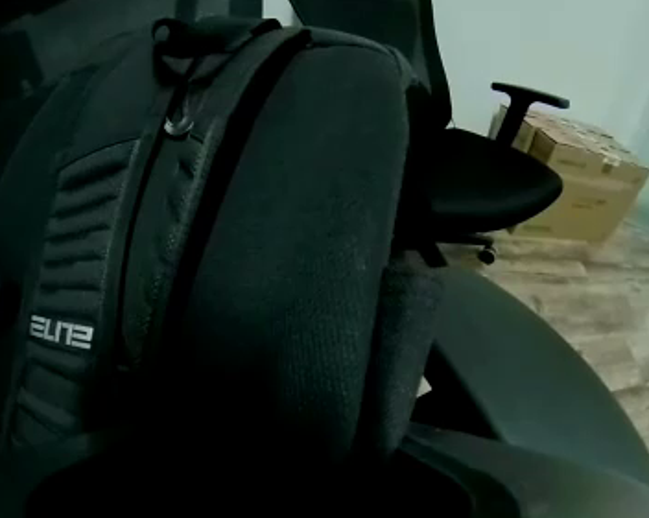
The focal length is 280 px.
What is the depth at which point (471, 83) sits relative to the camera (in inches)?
43.85

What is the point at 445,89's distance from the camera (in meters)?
0.982

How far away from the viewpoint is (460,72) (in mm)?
1080

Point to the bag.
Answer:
[216,211]

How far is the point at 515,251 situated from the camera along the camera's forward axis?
1.260 metres

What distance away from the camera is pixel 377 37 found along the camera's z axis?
2.851 feet

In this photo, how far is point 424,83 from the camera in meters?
0.963
